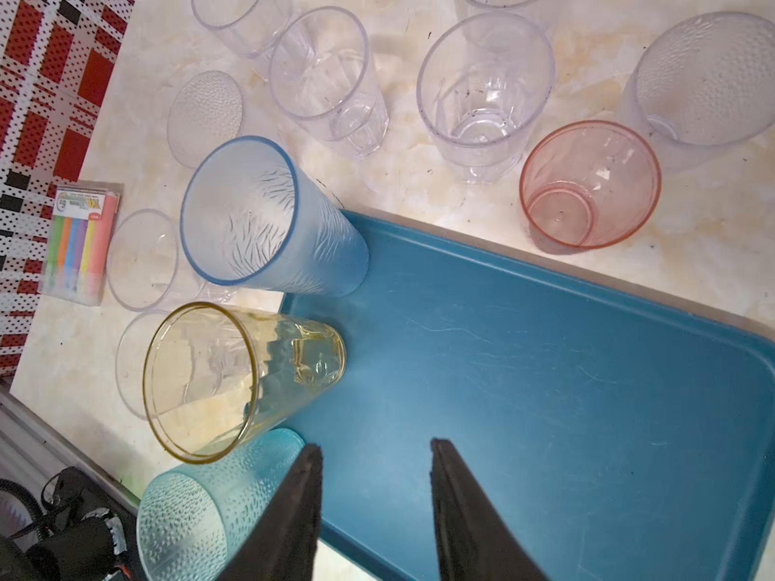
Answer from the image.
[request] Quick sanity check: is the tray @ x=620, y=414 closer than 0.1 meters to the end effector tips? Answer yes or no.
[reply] No
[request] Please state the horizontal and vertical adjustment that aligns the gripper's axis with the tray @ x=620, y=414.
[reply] Right: 0.181 meters, then down: 0.099 meters
